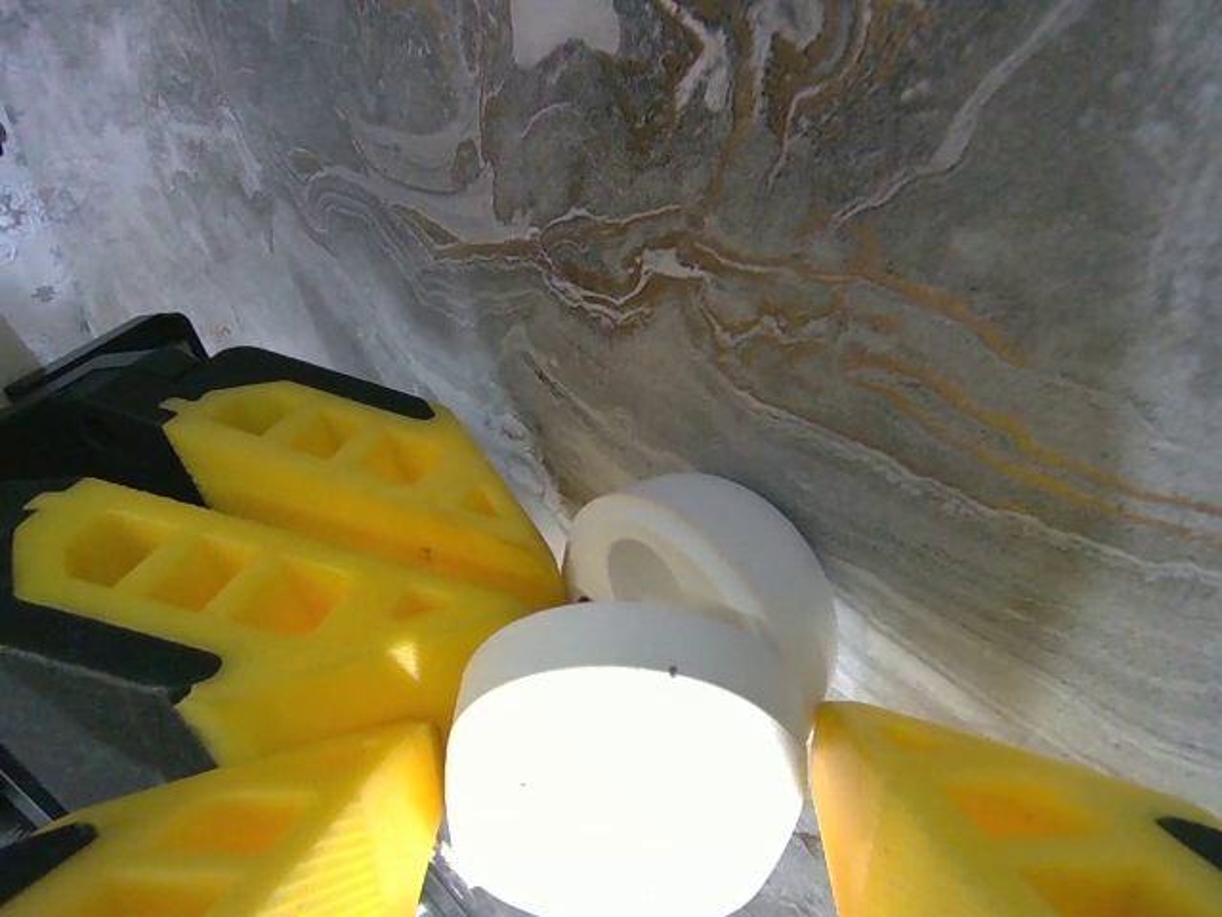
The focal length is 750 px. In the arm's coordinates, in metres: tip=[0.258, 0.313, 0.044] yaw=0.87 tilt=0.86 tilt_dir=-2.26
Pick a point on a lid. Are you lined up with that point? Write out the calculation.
Lid: at (631, 763)
Where the gripper would land, going straight down: (621, 741)
Error right in the picture ≈ 0.010 m
Error up in the picture ≈ 0.010 m, ignoring height (the point only appears below the landing spot because of the viewpoint)
Picture right, in the arm's axes = (cos(yaw), sin(yaw)) = (cos(0.87), sin(0.87)) = (0.645, 0.764)
Picture up, in the arm's axes = (-sin(yaw), cos(yaw)) = (-0.764, 0.645)
Move = error right × picture right + error up × picture up = 0.010 × (0.645, 0.764) + 0.010 × (-0.764, 0.645) = (-0.001, 0.014) m
New position = tip + move = (0.258, 0.313) + (-0.001, 0.014) = (0.257, 0.327) m
Distance to move = √((-0.001)² + 0.014²) = 0.014 m
Lined up (within 0.02 m)? 0.014 < 0.02, so yes
